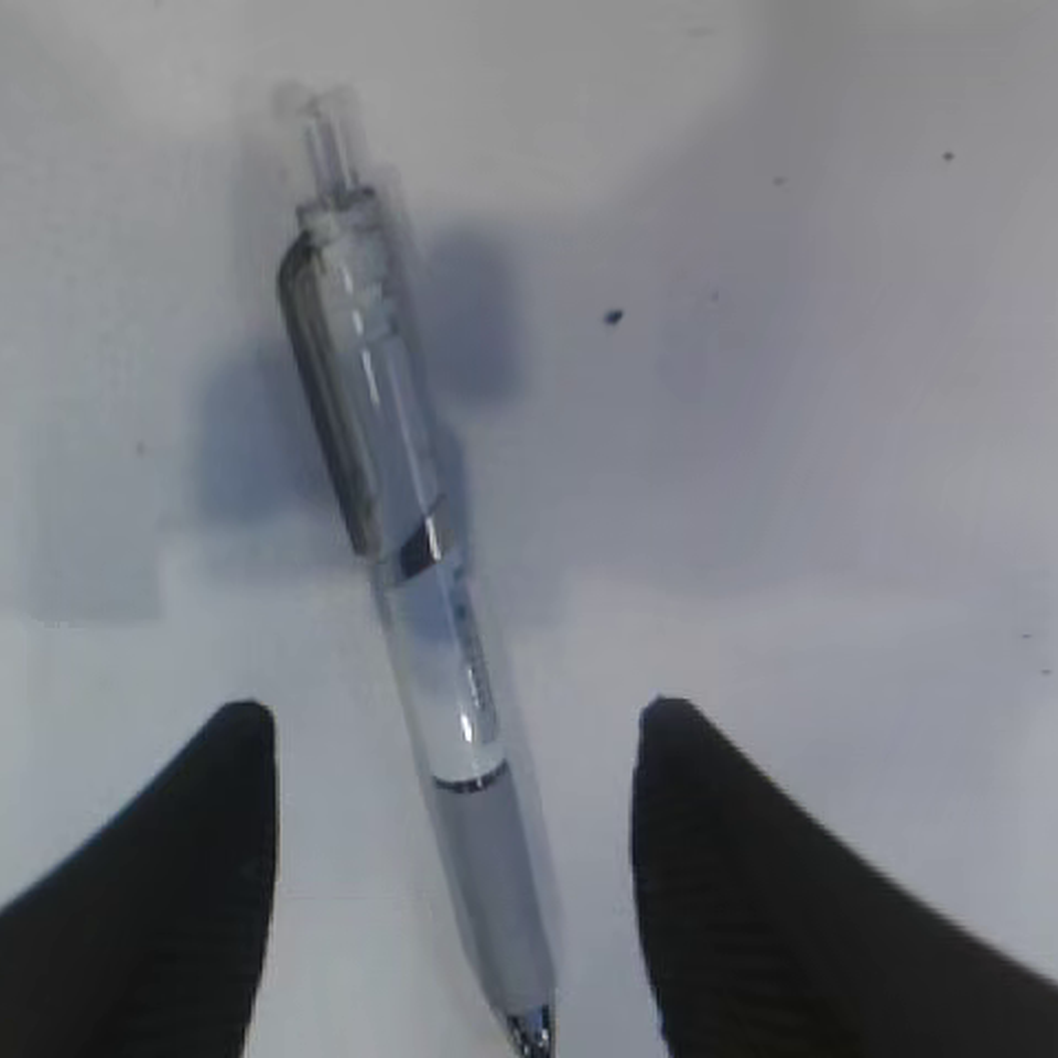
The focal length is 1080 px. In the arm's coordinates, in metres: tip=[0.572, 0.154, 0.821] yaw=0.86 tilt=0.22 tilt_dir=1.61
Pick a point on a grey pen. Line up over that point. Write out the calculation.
Grey pen: pixel (351, 336)
Where the gripper would land: (416, 668)
Error right in the picture ≈ -0.009 m
Error up in the picture ≈ 0.047 m
Picture right, in the arm's axes = (cos(yaw), sin(yaw)) = (cos(0.86), sin(0.86)) = (0.652, 0.758)
Picture up, in the arm's axes = (-sin(yaw), cos(yaw)) = (-0.758, 0.652)
Move = error right × picture right + error up × picture up = -0.009 × (0.652, 0.758) + 0.047 × (-0.758, 0.652) = (-0.041, 0.024) m
Goal = tip + move = (0.572, 0.154) + (-0.041, 0.024) = (0.531, 0.178) m
Length of the move = √((-0.041)² + 0.024²) = 0.048 m
Lined up before moving (within 0.02 m)? 0.048 ≥ 0.02, so no
